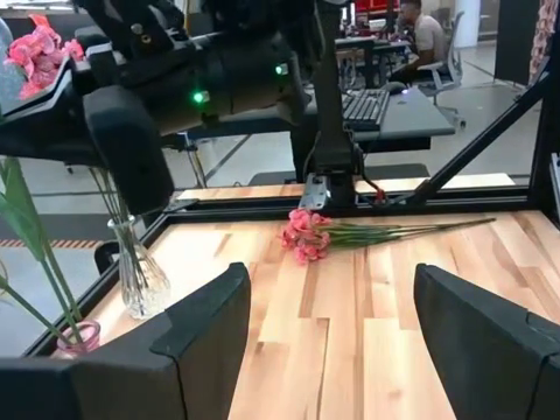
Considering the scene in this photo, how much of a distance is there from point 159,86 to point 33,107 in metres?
0.08

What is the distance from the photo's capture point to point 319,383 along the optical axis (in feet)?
1.33

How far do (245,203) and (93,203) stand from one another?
3.02 metres

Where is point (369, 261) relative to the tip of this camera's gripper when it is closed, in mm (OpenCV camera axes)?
(126, 62, 483)

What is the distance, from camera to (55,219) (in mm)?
3195

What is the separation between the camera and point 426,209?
2.293ft

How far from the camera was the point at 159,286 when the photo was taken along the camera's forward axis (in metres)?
0.55

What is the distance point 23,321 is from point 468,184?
2.18 m

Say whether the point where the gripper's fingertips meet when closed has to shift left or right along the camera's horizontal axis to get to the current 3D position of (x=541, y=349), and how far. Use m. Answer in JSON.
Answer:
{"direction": "right", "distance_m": 0.026}

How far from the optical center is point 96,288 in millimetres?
604

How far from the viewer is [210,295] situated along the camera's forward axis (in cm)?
8.3

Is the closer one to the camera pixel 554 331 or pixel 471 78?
pixel 554 331

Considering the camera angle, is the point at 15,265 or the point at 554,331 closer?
the point at 554,331

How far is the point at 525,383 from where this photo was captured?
0.06m

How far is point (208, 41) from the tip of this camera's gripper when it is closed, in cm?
20.1

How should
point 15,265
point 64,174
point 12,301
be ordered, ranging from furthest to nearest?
1. point 64,174
2. point 15,265
3. point 12,301

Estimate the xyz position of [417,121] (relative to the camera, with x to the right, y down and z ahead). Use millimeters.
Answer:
(384, -247, 1039)

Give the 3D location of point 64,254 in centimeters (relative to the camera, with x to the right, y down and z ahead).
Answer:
(-145.7, 30.5, 262.4)

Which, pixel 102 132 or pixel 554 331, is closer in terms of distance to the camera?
pixel 554 331

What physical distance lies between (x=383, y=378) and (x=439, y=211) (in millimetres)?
394

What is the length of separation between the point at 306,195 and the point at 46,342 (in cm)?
50.7

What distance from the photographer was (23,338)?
1.86 m

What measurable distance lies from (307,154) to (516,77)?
4.98 meters

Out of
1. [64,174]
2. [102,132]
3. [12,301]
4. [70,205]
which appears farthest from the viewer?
[64,174]

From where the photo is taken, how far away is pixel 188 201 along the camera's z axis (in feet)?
2.80

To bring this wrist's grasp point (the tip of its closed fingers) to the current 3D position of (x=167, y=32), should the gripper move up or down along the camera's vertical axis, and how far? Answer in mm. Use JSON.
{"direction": "up", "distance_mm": 126}

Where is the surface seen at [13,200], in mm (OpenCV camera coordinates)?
(-178, -7, 261)
